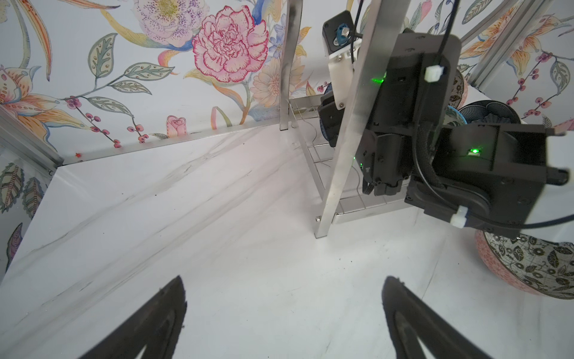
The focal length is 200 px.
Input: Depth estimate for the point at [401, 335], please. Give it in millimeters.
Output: Around 82 mm.
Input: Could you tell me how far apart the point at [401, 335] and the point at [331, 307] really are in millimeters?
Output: Around 233 mm.
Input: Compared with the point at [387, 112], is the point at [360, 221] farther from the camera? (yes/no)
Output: Yes.
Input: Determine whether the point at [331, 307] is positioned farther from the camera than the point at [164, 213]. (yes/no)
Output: No.
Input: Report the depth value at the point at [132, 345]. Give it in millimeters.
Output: Around 63 mm.
